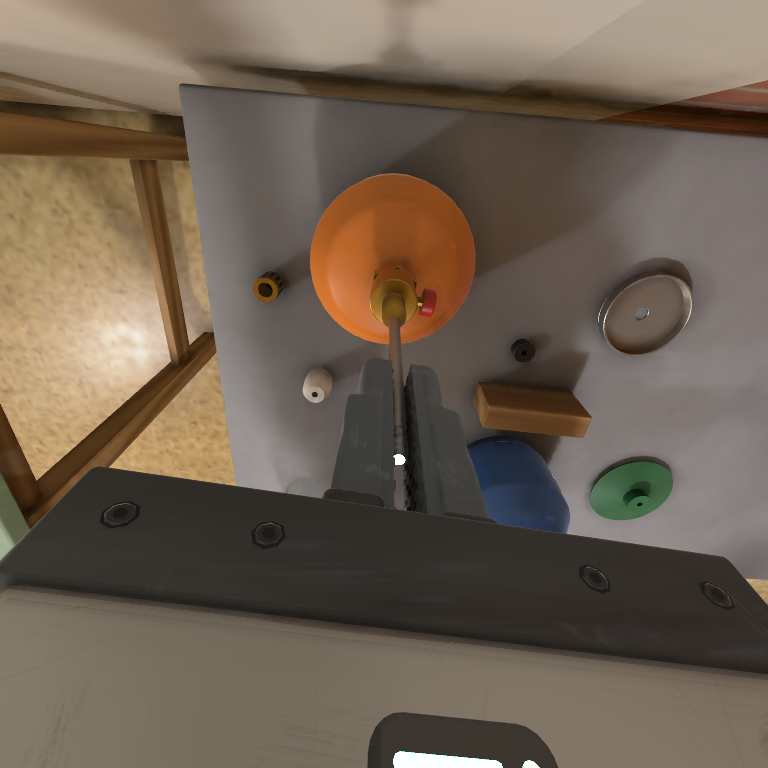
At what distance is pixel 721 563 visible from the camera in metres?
0.069

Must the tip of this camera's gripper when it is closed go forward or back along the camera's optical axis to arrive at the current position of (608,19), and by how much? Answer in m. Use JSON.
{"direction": "forward", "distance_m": 0.042}

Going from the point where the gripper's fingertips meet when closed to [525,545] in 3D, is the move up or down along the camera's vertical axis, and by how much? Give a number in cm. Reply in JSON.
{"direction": "down", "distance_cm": 2.6}

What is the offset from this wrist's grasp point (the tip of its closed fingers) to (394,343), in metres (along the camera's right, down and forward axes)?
(0.000, -0.019, 0.028)

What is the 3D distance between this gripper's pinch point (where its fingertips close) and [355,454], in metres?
0.061

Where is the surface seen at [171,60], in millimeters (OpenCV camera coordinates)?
(-199, -302, 366)

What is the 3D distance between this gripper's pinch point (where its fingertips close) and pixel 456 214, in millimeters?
205

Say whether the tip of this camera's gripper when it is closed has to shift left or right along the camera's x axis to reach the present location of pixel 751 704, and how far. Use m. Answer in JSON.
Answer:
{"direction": "right", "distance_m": 0.040}

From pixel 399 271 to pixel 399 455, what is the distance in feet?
0.553

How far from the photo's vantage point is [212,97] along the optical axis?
35.3 cm

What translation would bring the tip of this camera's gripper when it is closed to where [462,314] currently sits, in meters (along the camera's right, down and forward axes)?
(0.085, -0.079, 0.295)

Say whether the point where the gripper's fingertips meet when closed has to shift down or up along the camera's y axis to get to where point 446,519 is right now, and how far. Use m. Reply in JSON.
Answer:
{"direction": "down", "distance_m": 0.023}

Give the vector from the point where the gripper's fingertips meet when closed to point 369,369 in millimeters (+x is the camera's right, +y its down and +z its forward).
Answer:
(-10, -5, -16)

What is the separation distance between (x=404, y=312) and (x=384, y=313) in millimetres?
11

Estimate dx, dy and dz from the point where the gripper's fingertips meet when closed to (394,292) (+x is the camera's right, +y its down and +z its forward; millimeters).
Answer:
(2, -56, 86)

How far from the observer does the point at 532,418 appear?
0.444 meters

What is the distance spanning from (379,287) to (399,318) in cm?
3.3

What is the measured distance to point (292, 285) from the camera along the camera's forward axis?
434 mm

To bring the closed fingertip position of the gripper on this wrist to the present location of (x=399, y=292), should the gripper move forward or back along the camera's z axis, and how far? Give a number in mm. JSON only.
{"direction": "forward", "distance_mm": 86}

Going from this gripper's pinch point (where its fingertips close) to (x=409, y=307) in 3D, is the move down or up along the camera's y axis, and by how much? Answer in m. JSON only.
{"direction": "up", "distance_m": 0.047}
